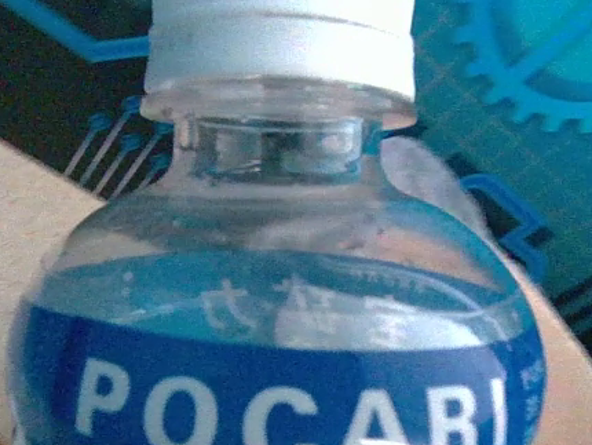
Taking the spot at pixel (344, 84) as the closer one, how much farther is the spot at pixel (445, 131) in meters? Roughly is fine.
=> About 0.49m.
Estimate the real-world distance between the bottle located at (276, 386) and the spot at pixel (102, 230). (Unit: meters) Roughly is fine.
=> About 0.03m.
If I'm looking through this camera, how far away is the bottle located at (276, 386) in meters? Roughly is fine.
=> Maybe 0.05m.
